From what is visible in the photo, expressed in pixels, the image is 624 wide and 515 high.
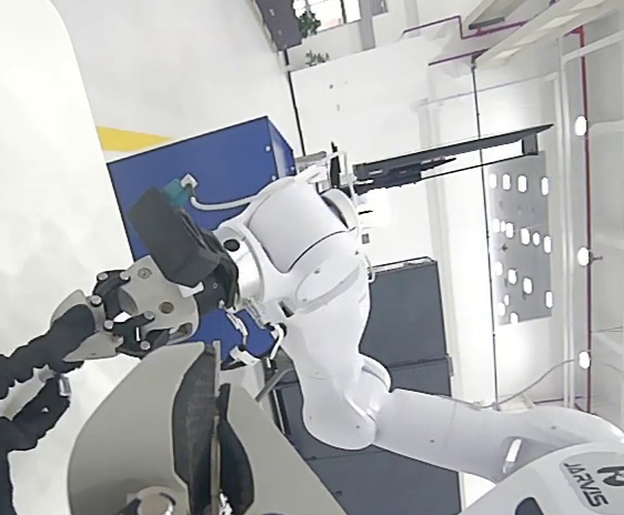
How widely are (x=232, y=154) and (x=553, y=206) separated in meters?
7.035

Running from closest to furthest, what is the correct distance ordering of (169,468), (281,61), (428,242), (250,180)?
(169,468) < (250,180) < (428,242) < (281,61)

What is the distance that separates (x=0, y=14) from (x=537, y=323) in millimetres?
7533

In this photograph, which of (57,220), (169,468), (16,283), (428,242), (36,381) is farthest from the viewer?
(428,242)

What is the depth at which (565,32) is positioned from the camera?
756.0cm

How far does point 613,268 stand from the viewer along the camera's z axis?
22.952 ft

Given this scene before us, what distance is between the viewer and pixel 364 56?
7756 millimetres

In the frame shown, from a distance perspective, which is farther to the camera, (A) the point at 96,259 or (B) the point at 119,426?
(A) the point at 96,259

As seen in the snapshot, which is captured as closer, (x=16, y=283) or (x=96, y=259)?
(x=16, y=283)

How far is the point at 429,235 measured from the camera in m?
6.970

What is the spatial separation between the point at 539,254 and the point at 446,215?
129.0cm

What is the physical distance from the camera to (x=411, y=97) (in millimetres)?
7822

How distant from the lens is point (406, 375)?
3991 mm

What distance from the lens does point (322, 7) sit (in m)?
7.386

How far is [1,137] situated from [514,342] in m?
7.473

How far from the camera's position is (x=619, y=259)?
22.705 ft

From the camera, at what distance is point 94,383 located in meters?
0.552

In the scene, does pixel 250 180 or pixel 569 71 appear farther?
pixel 569 71

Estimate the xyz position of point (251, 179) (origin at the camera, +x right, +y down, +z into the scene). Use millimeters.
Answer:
(-107, -134, 978)

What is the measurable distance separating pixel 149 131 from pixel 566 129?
19.686 feet

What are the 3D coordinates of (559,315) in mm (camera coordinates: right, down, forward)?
(3121, 760, 7295)

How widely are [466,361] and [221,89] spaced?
4541 millimetres

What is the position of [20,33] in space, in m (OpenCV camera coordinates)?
(-0.316, -0.247, 0.596)
